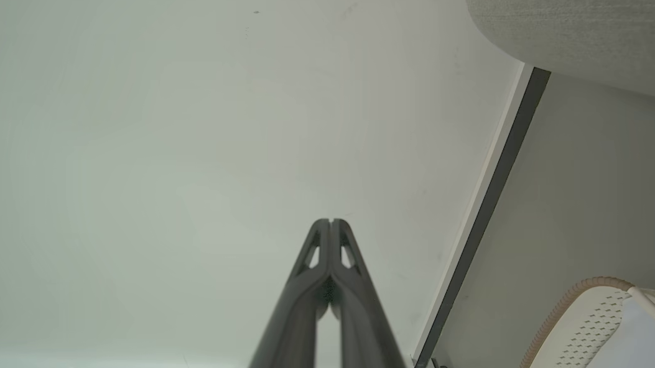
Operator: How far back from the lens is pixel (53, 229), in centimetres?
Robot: 72.7
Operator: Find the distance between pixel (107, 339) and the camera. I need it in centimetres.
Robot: 89.8
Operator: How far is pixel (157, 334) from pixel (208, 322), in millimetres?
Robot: 171
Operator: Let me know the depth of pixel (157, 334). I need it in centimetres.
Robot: 89.6
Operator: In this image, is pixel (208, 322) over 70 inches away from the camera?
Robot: No.
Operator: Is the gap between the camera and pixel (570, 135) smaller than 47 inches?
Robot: Yes.
